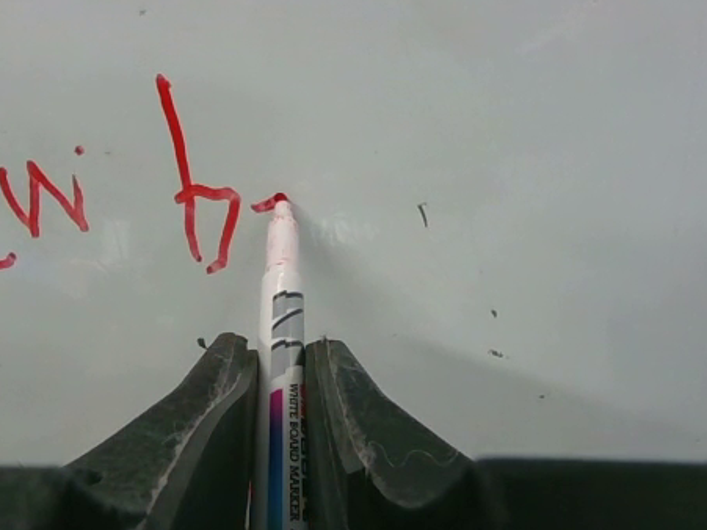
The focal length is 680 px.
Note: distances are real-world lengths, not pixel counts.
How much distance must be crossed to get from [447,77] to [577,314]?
2.95 inches

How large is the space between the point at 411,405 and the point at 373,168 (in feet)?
0.257

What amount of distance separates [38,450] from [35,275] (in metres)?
0.080

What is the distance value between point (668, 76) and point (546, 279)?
2.29 inches

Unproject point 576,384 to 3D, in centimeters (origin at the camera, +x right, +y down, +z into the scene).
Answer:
(6.4, 3.5, 20.3)

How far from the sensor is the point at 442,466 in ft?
0.252

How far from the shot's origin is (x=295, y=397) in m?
0.126

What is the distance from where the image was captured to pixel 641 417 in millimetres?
206

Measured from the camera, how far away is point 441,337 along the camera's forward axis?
0.662ft

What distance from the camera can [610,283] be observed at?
0.187m

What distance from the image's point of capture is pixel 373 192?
0.602 feet

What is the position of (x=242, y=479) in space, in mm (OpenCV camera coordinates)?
(-16, 31, 99)

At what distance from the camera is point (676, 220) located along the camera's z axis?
0.177 m

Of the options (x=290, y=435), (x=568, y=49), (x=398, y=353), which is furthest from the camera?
(x=398, y=353)

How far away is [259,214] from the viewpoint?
0.626ft

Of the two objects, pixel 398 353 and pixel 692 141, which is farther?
pixel 398 353

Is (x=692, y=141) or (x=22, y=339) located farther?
(x=22, y=339)

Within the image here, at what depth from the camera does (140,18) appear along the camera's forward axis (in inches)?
6.66

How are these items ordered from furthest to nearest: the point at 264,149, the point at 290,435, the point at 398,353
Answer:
the point at 398,353
the point at 264,149
the point at 290,435

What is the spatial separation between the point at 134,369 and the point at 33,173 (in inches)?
2.85

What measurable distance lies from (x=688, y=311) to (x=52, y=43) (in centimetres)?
18.4

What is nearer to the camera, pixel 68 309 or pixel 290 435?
pixel 290 435

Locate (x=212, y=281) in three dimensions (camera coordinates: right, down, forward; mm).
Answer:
(-43, 5, 203)
